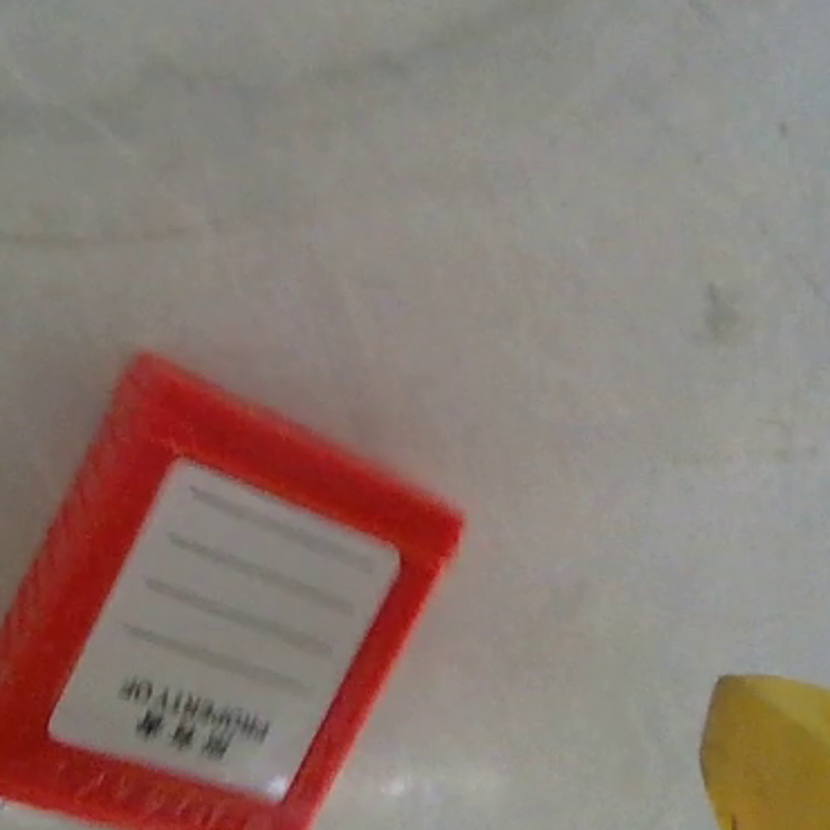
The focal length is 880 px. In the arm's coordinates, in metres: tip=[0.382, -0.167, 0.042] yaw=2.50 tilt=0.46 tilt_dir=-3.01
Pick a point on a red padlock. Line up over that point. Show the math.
Red padlock: at (214, 624)
Where the gripper would land: (317, 704)
Error right in the picture ≈ -0.011 m
Error up in the picture ≈ 0.010 m
Picture right, in the arm's axes = (cos(yaw), sin(yaw)) = (cos(2.50), sin(2.50)) = (-0.801, 0.598)
Picture up, in the arm's axes = (-sin(yaw), cos(yaw)) = (-0.598, -0.801)
Move = error right × picture right + error up × picture up = -0.011 × (-0.801, 0.598) + 0.010 × (-0.598, -0.801) = (0.003, -0.015) m
New position = tip + move = (0.382, -0.167) + (0.003, -0.015) = (0.385, -0.182) m
Distance to move = √(0.003² + (-0.015)²) = 0.015 m
Lined up already (within 0.02 m)? 0.015 < 0.02, so yes
